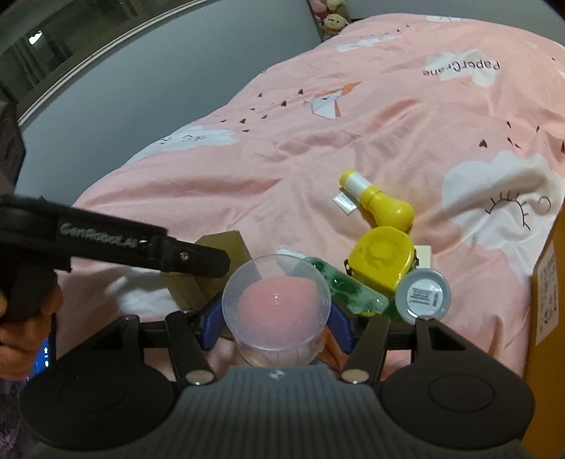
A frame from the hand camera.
Q: At which pixel can you see a yellow bottle, and how far away, in mm? Don't guess: give 'NOT_FOUND' if it isn't shown.
A: (378,204), 236 mm
Q: How far is the spot at (392,50) to the spot at (133,196) (mm)? Just the number.
A: 596
Q: Point to the yellow round container. Don't guess: give 'NOT_FOUND' if it isn't shown.
A: (382,257)
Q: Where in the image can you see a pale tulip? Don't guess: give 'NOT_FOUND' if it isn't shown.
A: NOT_FOUND
Q: Depth to the spot at (275,110), please. Answer in mm. Just the number.
A: 458
